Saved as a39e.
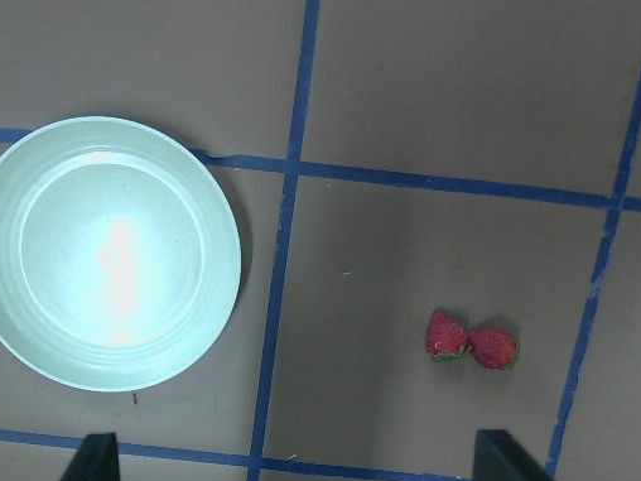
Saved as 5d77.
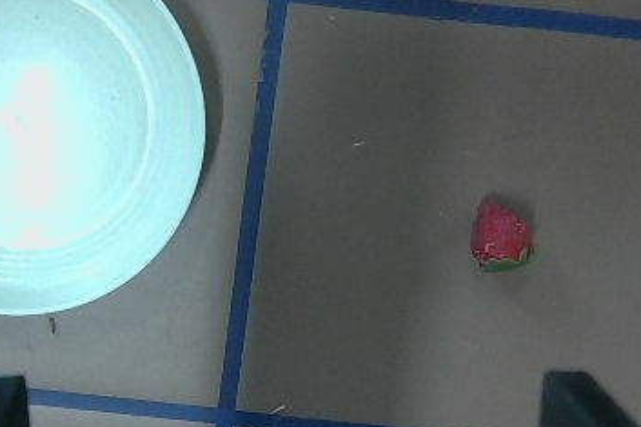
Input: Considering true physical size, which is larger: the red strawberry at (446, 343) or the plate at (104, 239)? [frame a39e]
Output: the plate
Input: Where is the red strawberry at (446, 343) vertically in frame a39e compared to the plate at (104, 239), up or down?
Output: down
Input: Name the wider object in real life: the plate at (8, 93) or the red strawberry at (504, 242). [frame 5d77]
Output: the plate
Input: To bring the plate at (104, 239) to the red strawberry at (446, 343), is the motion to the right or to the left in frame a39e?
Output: right
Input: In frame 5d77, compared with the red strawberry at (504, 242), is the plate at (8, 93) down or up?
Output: up
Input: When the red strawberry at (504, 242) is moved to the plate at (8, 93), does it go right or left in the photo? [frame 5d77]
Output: left
